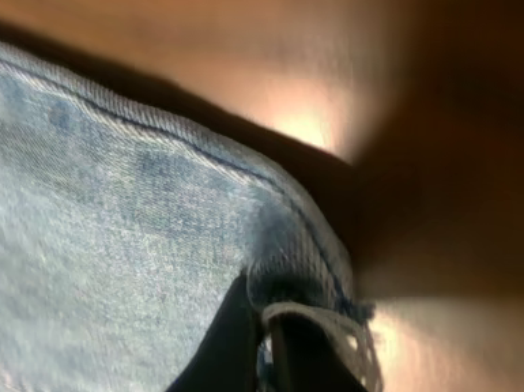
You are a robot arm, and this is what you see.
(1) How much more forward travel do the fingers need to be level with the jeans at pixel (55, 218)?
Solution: Around 2.1 cm forward.
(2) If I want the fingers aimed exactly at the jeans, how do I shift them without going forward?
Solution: Shift 5.2 cm left and 0.9 cm up.
